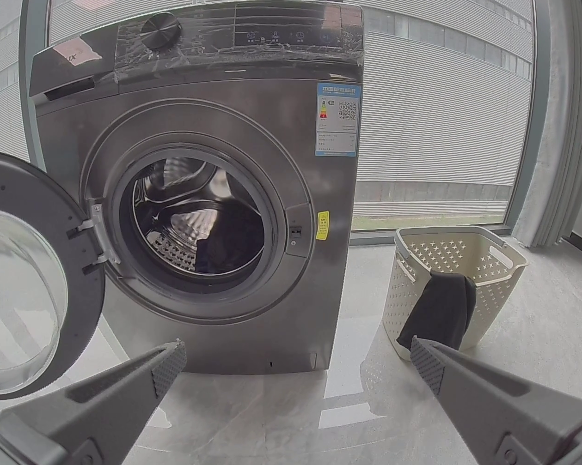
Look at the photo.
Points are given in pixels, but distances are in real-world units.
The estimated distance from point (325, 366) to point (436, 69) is 142.3cm.
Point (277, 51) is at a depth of 27.6cm.
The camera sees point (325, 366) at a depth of 62.8cm.
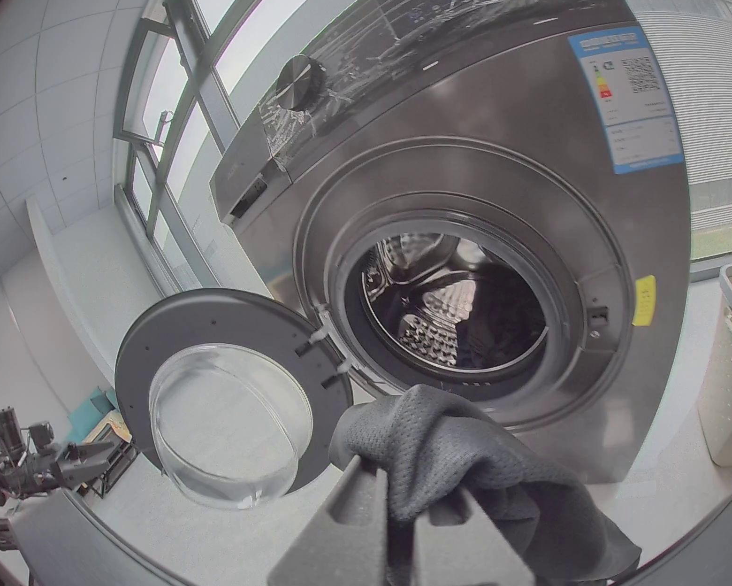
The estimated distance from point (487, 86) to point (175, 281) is 403.5cm.
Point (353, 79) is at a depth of 17.7cm.
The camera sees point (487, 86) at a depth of 13.8cm.
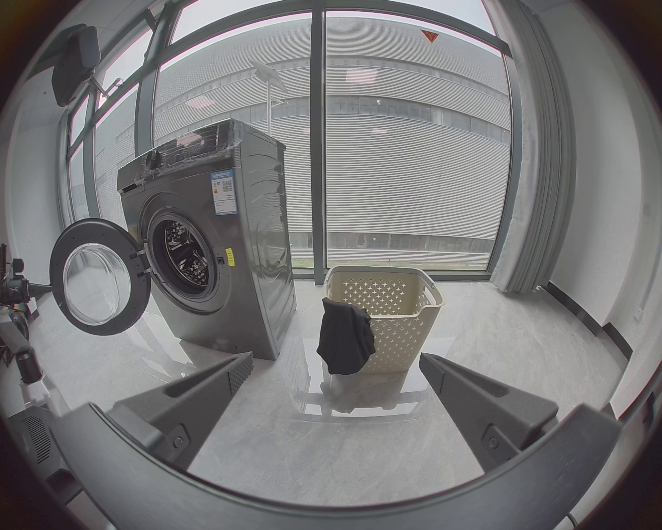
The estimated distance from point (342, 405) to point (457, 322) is 77.0cm.
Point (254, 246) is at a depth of 49.5cm.
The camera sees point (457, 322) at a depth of 85.5cm.
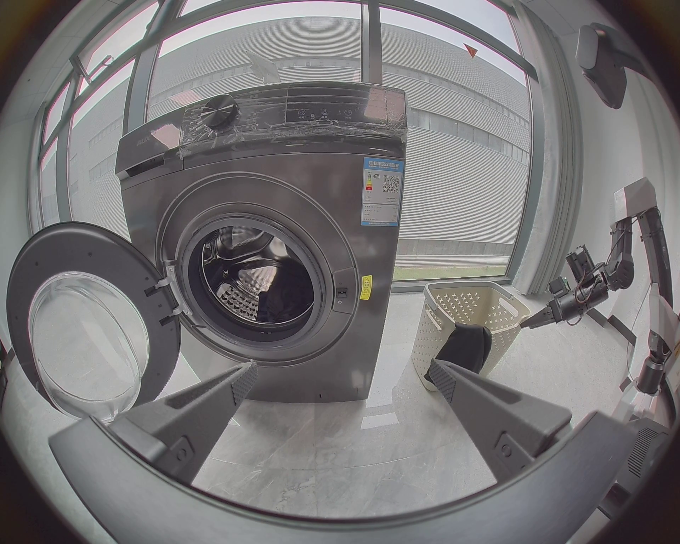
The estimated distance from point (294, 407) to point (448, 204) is 139.4cm.
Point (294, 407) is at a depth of 54.3cm.
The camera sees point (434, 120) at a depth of 84.3cm.
